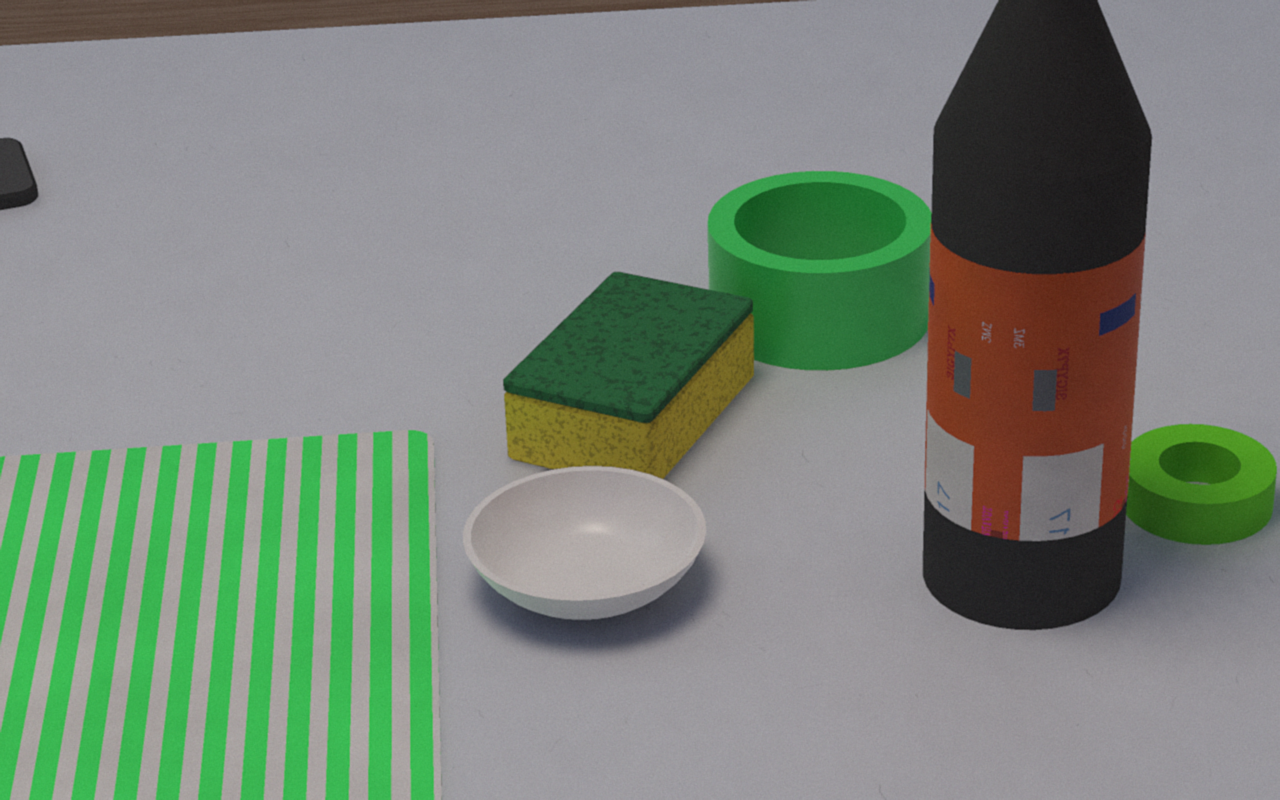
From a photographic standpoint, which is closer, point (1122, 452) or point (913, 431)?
point (1122, 452)

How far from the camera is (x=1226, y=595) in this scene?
1.049 m

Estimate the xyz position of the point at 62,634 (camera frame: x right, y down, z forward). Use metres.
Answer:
(-0.218, 0.088, 1.047)

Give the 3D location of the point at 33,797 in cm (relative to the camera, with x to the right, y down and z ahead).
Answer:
(-21.0, 13.8, 96.3)

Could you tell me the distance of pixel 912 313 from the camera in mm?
1211

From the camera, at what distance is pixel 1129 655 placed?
1.018 meters

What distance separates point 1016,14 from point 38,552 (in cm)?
44.1

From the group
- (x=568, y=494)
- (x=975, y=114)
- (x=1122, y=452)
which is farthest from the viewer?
(x=568, y=494)

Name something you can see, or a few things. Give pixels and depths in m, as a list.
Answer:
- bowl (584, 540): 1.087 m
- sponge (630, 376): 1.128 m

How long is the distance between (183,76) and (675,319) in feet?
1.457

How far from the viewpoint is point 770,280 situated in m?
1.188

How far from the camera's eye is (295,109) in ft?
4.778

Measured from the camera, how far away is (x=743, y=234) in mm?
1246

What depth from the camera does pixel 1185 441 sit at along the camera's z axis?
1109 mm

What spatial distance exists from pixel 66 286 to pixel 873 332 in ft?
1.249

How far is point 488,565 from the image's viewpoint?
1.057 m

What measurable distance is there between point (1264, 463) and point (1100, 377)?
0.140 meters

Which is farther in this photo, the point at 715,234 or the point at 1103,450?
the point at 715,234
